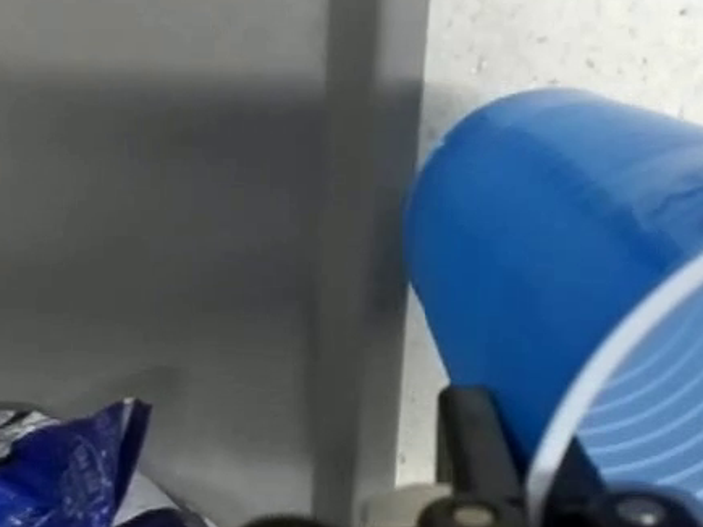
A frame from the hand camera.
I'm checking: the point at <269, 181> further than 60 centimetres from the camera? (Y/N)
N

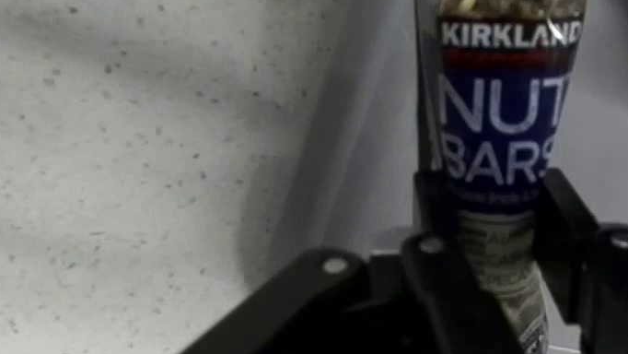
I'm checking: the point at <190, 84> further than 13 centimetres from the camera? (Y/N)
Y

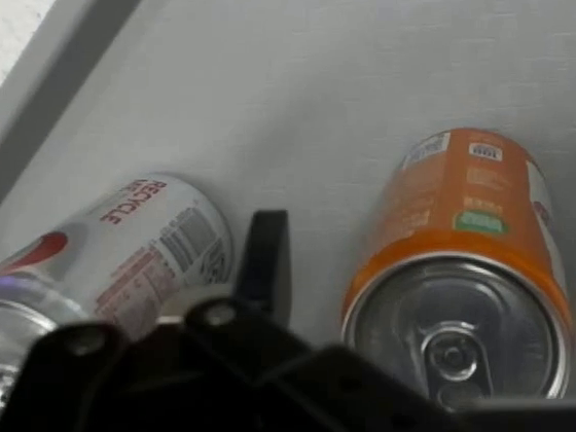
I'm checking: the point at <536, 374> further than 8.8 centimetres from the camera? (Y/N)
Y

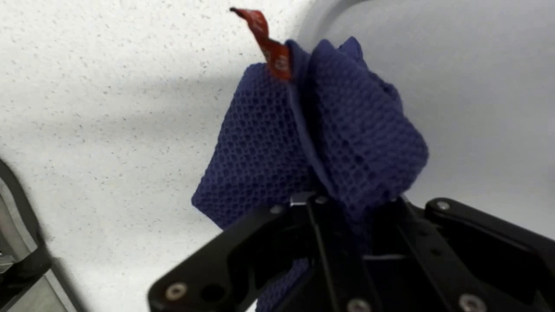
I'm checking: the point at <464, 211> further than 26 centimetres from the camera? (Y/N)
N

